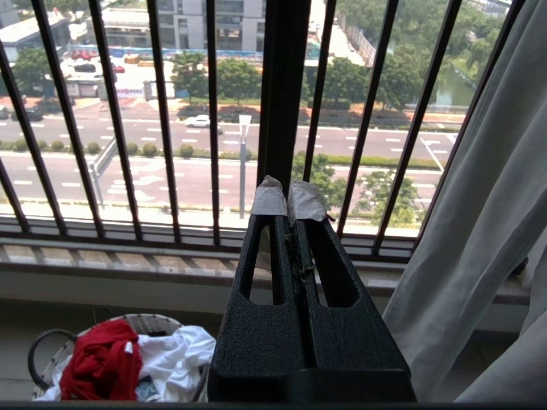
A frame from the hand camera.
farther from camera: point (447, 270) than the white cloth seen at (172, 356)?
No
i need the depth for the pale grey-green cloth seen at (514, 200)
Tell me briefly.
Roughly 46.3cm from the viewpoint.
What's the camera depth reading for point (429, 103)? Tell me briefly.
91.5cm or so.
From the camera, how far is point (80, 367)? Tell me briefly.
About 70.2cm from the camera.
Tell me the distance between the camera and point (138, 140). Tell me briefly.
100.6cm from the camera.
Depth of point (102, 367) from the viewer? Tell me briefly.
Depth: 70.9cm.
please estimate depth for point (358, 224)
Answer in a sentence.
The depth is 118.2cm.
